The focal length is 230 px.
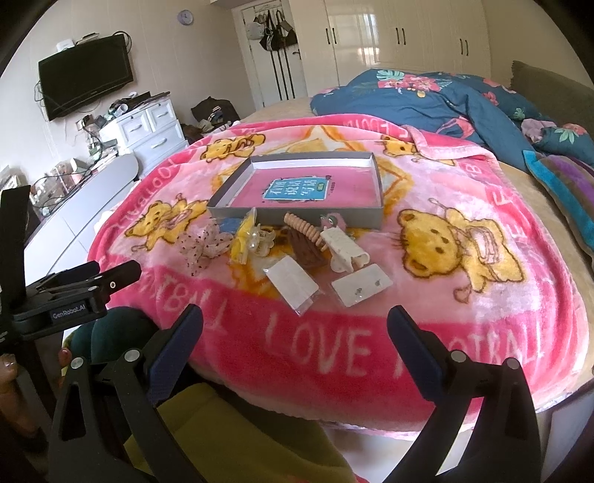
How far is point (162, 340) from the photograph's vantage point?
74mm

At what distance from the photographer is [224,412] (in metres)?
0.218

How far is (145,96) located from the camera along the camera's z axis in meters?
1.156

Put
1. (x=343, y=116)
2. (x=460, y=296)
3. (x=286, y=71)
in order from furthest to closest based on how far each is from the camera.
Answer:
(x=286, y=71)
(x=343, y=116)
(x=460, y=296)

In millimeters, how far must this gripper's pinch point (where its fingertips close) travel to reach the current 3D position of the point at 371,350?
134

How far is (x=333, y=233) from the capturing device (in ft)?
0.967

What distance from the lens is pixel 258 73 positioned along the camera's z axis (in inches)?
108.41

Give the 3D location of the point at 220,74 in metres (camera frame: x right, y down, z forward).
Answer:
(-0.961, -2.190, 2.211)

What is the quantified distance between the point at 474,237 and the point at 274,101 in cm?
365.7

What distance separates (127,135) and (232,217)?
1.341 metres

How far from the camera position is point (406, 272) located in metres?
0.267

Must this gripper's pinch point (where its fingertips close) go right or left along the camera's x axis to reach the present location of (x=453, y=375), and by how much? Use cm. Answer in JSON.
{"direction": "right", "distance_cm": 5.2}

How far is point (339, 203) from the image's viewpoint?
0.396 m

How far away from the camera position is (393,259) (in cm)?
28.9

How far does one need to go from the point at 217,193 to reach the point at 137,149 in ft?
4.097

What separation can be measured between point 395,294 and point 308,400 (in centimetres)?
15.7

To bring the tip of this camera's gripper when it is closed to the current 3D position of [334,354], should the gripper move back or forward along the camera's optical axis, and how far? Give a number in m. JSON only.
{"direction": "forward", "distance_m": 0.088}

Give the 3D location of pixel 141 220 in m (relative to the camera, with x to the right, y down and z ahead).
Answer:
(-0.392, -0.060, 0.482)

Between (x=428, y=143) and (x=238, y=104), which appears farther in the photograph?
(x=238, y=104)

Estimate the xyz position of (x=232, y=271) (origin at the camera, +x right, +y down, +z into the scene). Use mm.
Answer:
(-90, 38, 317)

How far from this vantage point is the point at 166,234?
0.392 meters

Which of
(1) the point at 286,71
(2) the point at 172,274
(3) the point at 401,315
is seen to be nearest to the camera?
(3) the point at 401,315

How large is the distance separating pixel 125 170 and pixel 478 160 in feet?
5.444

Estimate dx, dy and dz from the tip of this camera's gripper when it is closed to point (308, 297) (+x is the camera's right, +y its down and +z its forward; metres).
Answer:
(0.014, 0.023, 0.125)

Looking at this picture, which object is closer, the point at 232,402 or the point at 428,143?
the point at 232,402

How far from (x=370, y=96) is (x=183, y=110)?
6.707ft

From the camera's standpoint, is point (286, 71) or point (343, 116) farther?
point (286, 71)
